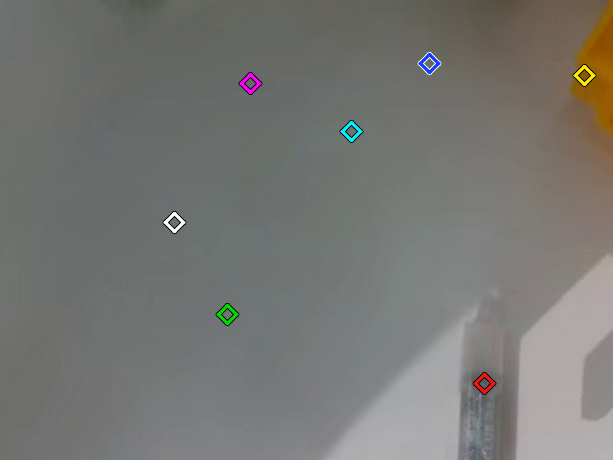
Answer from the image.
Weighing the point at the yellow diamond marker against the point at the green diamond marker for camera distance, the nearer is the point at the yellow diamond marker.
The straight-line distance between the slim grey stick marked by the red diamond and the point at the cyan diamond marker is 11.7cm.
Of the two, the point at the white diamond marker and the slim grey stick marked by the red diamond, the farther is the point at the white diamond marker.
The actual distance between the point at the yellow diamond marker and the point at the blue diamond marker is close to 6.8cm.
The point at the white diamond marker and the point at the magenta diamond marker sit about 7.2cm from each other.
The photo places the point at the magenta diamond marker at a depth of 26.7cm.
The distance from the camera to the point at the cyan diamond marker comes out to 25.3cm.
